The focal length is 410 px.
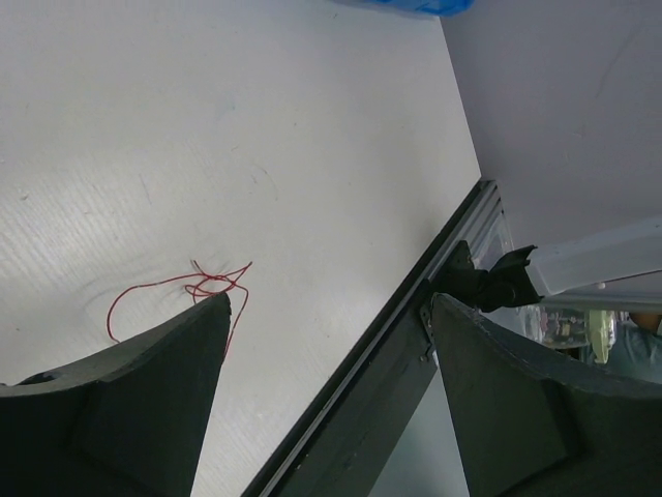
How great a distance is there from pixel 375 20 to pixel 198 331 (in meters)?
0.549

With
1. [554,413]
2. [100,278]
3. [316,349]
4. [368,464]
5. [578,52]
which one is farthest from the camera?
[578,52]

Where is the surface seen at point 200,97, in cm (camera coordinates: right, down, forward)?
(-11.5, -13.5, 34.6)

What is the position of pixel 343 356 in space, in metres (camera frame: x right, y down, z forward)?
(0.012, 0.120, 0.481)

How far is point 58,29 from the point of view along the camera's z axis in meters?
0.269

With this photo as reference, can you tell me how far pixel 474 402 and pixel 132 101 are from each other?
0.314 meters

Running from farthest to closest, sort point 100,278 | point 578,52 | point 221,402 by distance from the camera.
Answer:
point 578,52
point 221,402
point 100,278

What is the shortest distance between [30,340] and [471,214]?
67.9cm

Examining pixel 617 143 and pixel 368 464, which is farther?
pixel 617 143

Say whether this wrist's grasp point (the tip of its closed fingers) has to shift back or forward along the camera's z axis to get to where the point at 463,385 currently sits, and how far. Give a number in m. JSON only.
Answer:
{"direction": "back", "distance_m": 0.036}

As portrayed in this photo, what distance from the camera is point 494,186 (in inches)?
33.08

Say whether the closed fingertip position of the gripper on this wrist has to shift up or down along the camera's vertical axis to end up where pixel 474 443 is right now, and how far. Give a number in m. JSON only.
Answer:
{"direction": "down", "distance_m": 0.032}

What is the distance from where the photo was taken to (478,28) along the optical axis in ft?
2.302

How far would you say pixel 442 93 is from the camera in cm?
67.7

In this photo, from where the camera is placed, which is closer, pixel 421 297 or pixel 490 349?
pixel 490 349

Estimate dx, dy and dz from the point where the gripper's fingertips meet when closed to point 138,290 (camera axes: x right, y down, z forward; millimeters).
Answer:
(-146, 10, 156)

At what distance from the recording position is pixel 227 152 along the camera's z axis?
366mm

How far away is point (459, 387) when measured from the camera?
11.7 centimetres

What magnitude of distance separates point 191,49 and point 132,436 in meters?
0.345

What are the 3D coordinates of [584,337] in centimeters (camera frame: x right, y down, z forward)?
(57.8, 18.8, 92.4)

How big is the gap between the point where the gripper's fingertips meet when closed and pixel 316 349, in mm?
310

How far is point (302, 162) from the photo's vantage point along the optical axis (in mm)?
436

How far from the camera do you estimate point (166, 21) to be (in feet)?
1.064

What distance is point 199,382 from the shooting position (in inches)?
4.57

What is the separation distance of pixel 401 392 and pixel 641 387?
529 mm

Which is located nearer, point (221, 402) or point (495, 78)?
point (221, 402)
